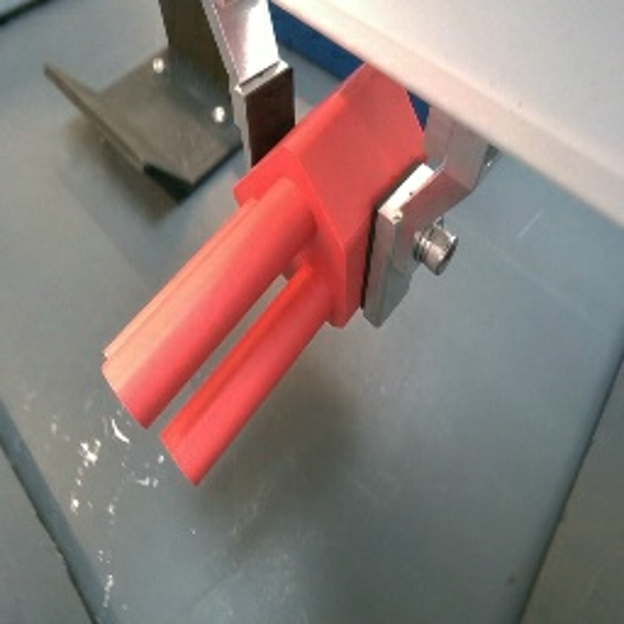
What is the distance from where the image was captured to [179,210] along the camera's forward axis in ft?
0.837

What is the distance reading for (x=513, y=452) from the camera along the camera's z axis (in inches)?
7.25

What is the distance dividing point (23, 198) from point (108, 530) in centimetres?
19.4

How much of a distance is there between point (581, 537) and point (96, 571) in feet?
0.674

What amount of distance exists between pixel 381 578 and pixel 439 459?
0.050 metres

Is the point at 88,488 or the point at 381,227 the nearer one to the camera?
the point at 381,227

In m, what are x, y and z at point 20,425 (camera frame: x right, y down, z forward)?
(-0.146, 0.044, 0.193)

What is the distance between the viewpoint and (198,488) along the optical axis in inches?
7.05

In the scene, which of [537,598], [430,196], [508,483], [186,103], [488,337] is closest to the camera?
[430,196]

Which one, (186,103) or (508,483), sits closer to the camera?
(508,483)

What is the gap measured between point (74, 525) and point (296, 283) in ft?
0.450

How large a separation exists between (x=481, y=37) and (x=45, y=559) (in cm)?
19.9

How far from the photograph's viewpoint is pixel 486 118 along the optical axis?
0.068 meters

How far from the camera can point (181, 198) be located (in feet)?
0.853

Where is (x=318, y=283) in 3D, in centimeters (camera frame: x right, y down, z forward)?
(0.4, -0.7, 13.0)

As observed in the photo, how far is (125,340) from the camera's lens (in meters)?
0.099

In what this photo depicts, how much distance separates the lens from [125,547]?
0.169m

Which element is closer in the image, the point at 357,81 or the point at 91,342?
the point at 357,81

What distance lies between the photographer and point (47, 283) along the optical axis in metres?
0.231

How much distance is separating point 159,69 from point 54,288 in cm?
16.1

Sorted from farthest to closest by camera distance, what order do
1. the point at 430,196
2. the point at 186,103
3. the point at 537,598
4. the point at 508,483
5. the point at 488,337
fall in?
the point at 186,103, the point at 488,337, the point at 508,483, the point at 537,598, the point at 430,196

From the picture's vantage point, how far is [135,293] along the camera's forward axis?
227mm

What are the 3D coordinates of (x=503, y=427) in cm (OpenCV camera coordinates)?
(9.9, 4.4, 18.9)
